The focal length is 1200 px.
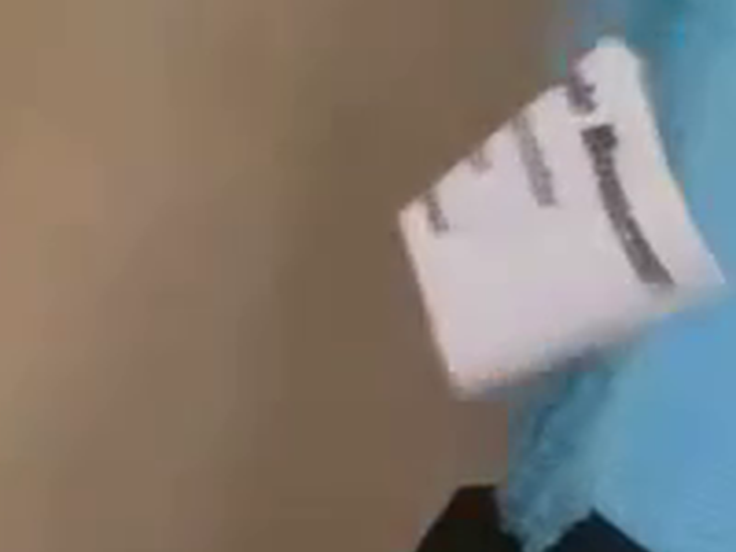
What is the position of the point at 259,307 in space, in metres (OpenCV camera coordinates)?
(-0.014, 0.004, 0.153)

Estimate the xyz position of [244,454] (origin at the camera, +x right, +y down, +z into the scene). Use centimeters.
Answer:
(-1.5, 2.2, 14.3)

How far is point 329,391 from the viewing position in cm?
15.5

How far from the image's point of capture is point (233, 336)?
0.149 metres

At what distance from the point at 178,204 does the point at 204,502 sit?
0.038m

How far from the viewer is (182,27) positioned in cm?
16.1

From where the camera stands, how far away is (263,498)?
0.143m

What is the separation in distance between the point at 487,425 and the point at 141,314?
5.4 cm

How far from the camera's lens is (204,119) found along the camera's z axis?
158mm

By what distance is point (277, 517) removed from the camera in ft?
0.469

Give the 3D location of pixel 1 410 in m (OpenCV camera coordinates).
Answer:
(-0.039, 0.014, 0.127)

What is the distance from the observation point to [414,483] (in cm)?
15.8

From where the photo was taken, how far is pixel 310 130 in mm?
169

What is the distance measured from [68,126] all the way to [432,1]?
73 mm

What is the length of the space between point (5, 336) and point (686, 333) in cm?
12.0

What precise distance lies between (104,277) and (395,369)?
43 mm

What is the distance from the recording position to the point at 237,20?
0.167m
